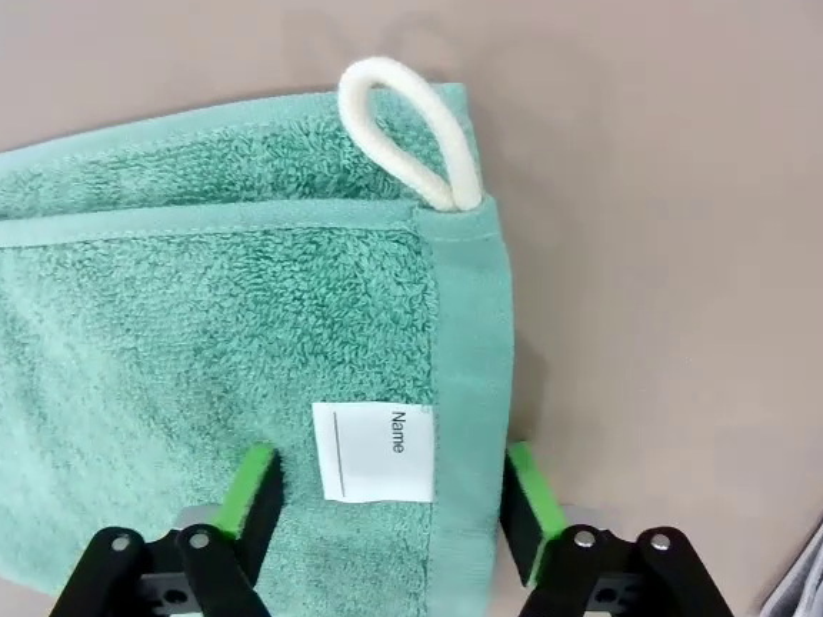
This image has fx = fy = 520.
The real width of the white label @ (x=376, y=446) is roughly 3.0 centimeters.
